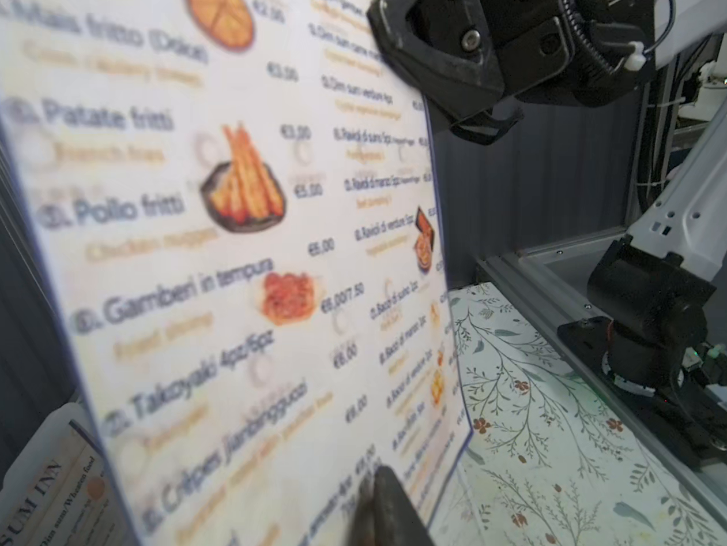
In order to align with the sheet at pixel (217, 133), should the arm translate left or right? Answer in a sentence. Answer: For alignment with the sheet at pixel (217, 133), the direction of travel is left.
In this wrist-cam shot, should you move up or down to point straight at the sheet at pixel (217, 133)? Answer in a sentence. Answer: In the gripper's camera frame, the direction toward the sheet at pixel (217, 133) is up.
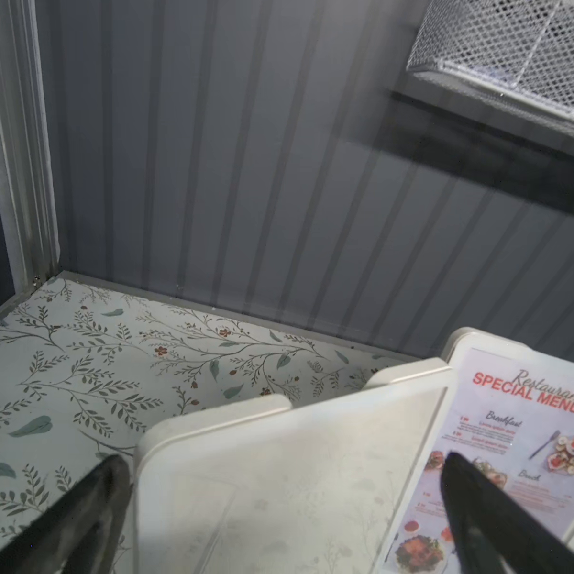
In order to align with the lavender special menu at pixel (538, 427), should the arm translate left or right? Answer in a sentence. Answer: For alignment with the lavender special menu at pixel (538, 427), the direction of travel is right.
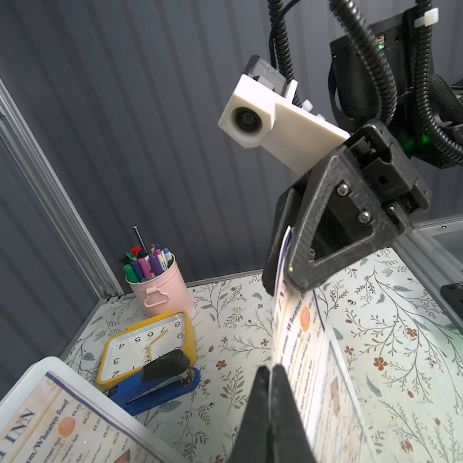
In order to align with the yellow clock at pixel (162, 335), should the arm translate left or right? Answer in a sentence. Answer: For alignment with the yellow clock at pixel (162, 335), the direction of travel is left.
